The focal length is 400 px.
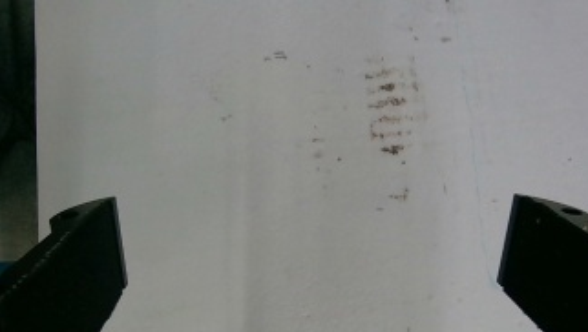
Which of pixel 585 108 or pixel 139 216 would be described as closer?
pixel 139 216

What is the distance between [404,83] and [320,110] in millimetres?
67

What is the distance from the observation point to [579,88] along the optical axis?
0.32 metres

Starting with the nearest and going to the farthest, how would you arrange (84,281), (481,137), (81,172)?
1. (84,281)
2. (81,172)
3. (481,137)

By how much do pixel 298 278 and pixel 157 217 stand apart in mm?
100

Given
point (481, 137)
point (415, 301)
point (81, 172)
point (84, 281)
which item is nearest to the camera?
point (84, 281)

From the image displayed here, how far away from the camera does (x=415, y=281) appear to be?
10.85 inches

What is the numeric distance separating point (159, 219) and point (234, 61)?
0.391ft

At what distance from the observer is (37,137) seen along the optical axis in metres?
0.24

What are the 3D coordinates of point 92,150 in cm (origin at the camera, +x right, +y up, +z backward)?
(-13.1, 1.0, -25.0)

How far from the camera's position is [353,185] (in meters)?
0.28

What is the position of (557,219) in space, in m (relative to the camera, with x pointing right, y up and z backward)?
(0.053, -0.011, -0.082)

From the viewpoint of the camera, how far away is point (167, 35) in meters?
0.27

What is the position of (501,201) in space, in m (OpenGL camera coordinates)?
(0.150, -0.026, -0.297)

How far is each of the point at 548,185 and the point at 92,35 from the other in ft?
1.12

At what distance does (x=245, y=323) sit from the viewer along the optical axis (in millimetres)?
251

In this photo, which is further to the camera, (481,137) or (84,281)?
(481,137)

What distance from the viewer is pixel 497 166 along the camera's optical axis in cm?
30.0

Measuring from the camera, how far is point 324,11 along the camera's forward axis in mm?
293

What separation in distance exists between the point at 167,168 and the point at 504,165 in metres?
0.24

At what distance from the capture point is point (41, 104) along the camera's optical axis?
0.25m

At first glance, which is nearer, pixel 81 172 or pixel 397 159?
pixel 81 172

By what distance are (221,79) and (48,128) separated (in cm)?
11.7
